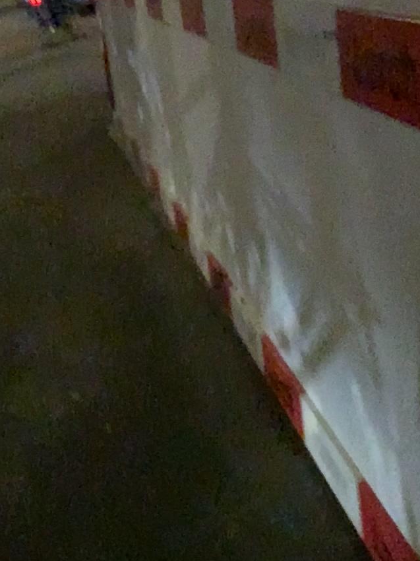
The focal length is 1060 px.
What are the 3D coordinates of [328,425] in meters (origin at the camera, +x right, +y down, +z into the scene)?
(0.27, 0.34, 2.44)

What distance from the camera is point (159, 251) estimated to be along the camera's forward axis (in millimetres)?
4778

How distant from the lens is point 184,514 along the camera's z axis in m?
2.50

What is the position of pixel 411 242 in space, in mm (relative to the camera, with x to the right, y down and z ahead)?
(326, -62, 1703)

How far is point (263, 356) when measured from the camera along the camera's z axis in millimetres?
3076

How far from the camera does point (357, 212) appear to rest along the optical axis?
1.99 m

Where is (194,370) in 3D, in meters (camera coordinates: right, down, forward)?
(-0.05, 0.29, 3.37)

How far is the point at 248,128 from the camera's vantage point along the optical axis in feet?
9.55

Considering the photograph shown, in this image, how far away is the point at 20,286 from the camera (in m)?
4.53

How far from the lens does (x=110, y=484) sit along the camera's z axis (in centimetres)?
270

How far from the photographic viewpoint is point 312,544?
2.31m

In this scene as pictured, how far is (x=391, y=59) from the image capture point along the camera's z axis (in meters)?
1.60
